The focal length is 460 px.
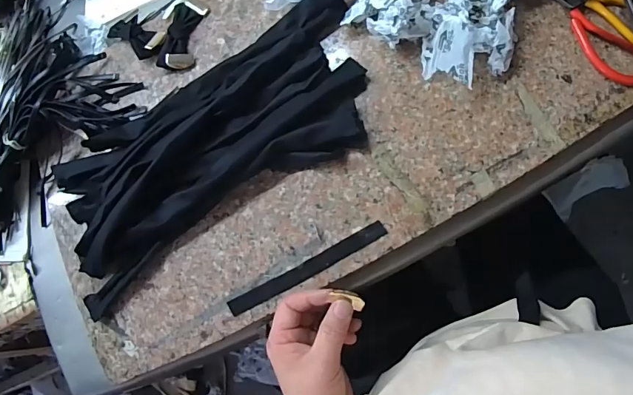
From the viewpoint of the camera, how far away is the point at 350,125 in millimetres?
386

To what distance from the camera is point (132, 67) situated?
45.9cm

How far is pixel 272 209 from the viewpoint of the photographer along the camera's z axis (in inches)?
15.97

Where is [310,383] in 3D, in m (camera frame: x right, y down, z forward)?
(-0.011, 0.138, 0.321)

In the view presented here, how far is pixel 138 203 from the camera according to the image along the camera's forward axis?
386 mm

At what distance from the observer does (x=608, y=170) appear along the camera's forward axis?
37.96 inches

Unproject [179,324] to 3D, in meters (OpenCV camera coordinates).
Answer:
(-0.132, 0.120, 0.405)

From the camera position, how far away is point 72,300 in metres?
0.429

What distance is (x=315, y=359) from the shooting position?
1.068ft

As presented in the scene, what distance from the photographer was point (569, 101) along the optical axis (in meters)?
0.373

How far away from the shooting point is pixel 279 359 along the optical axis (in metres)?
0.343
